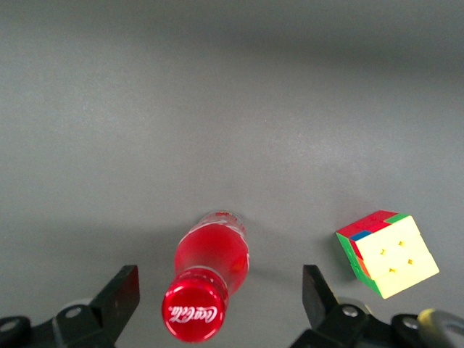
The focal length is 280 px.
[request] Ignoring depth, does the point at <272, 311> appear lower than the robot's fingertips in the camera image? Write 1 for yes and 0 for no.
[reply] 1.
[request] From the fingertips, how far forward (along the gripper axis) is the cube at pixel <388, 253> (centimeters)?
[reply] 8.7 cm or so.
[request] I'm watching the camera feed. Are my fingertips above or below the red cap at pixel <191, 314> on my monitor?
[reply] The fingertips appear above the red cap at pixel <191, 314> in the shot.
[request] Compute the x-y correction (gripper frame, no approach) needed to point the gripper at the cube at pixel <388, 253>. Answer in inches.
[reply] Shift 5.7 in to the right and 1.1 in down.
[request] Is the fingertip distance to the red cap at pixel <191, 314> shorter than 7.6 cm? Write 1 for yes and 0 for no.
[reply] 1
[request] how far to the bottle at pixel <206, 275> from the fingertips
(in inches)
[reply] 1.1 in, roughly.
